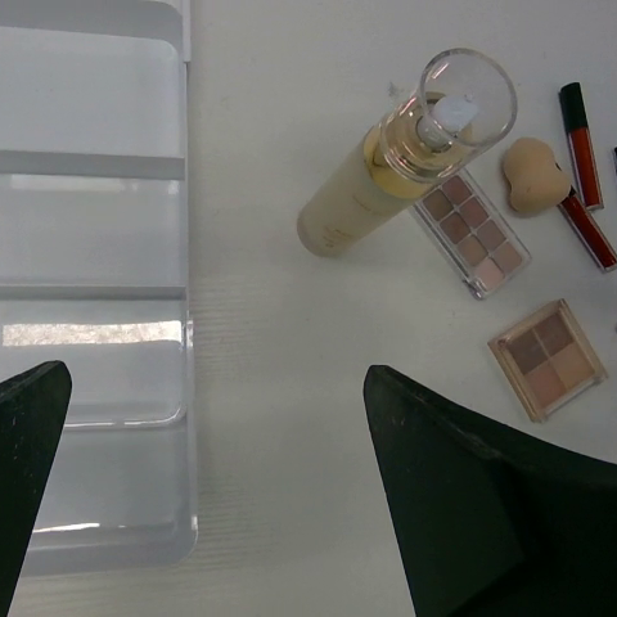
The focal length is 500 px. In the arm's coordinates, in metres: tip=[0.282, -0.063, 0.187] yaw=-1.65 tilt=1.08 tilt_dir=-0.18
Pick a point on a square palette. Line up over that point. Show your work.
Square palette: at (546, 359)
Going straight down, the gripper lands at: (175, 392)
Offset right in the image ~ 0.266 m
Offset up in the image ~ 0.026 m
Image right, in the arm's axes = (cos(yaw), sin(yaw)) = (cos(-1.65), sin(-1.65)) = (-0.079, -0.997)
Image up, in the arm's axes = (-sin(yaw), cos(yaw)) = (0.997, -0.079)
Move = offset right * image right + offset up * image up = 0.266 * (-0.079, -0.997) + 0.026 * (0.997, -0.079) = (0.005, -0.267) m
Goal = tip + move = (0.282, -0.063) + (0.005, -0.267) = (0.287, -0.330) m
Distance to move = sqrt(0.005**2 + (-0.267)**2) = 0.267 m
Lined up already (within 0.02 m)? 0.267 >= 0.02, so no
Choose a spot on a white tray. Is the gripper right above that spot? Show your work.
White tray: at (7, 134)
Going straight down, the gripper lands at: (175, 392)
Offset right in the image ~ -0.112 m
Offset up in the image ~ 0.160 m
Image right, in the arm's axes = (cos(yaw), sin(yaw)) = (cos(-1.65), sin(-1.65)) = (-0.079, -0.997)
Image up, in the arm's axes = (-sin(yaw), cos(yaw)) = (0.997, -0.079)
Move = offset right * image right + offset up * image up = -0.112 * (-0.079, -0.997) + 0.160 * (0.997, -0.079) = (0.168, 0.099) m
Goal = tip + move = (0.282, -0.063) + (0.168, 0.099) = (0.450, 0.036) m
Distance to move = sqrt(0.168**2 + 0.099**2) = 0.195 m
Lined up (within 0.02 m)? 0.195 >= 0.02, so no
